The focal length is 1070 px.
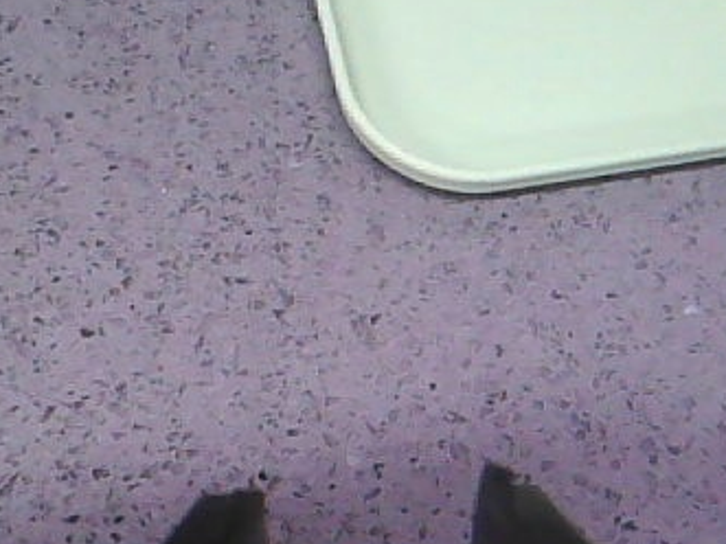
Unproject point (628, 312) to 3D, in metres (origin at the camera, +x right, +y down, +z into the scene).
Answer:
(0.064, 0.010, 0.260)

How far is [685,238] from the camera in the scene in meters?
0.27

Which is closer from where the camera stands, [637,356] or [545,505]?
[545,505]

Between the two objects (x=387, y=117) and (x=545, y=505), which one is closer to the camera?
(x=545, y=505)

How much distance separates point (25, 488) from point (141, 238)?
6.5 centimetres

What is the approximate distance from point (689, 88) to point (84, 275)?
0.17m

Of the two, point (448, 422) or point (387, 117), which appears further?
point (387, 117)

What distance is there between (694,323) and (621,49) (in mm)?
82

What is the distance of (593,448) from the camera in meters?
0.24

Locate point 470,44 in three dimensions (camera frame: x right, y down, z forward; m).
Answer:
(0.029, -0.061, 0.293)

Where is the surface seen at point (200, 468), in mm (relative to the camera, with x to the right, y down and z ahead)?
(-36, 43, 236)

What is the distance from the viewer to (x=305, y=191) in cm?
27.0

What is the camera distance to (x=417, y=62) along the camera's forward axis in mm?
290

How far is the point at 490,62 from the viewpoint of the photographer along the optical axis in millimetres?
291

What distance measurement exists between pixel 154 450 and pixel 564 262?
0.356ft

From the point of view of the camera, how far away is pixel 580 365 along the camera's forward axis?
0.831 ft

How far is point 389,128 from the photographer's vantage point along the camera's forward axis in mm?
278

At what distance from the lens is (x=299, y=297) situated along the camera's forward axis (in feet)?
0.84

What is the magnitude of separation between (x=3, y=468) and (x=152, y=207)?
0.235 feet

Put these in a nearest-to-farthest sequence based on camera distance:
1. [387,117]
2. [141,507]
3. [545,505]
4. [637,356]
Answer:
[545,505] → [141,507] → [637,356] → [387,117]

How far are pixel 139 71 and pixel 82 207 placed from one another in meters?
0.04

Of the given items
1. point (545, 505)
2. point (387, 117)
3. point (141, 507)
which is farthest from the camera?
point (387, 117)

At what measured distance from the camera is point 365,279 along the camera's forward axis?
260 mm
